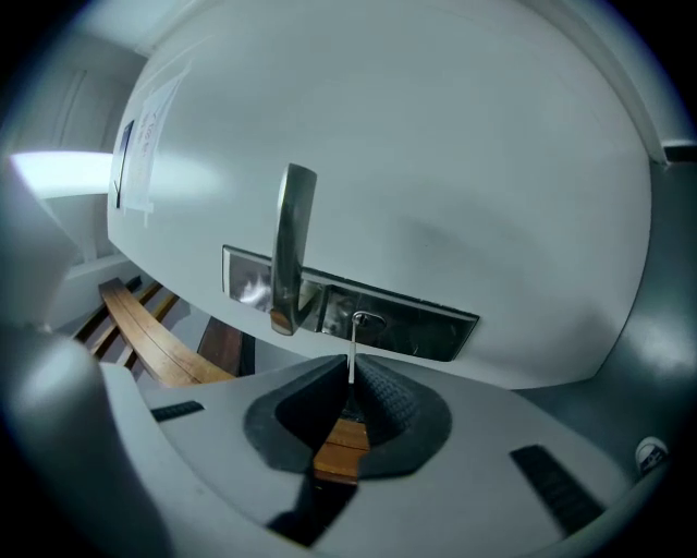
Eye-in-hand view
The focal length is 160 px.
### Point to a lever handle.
<291, 245>

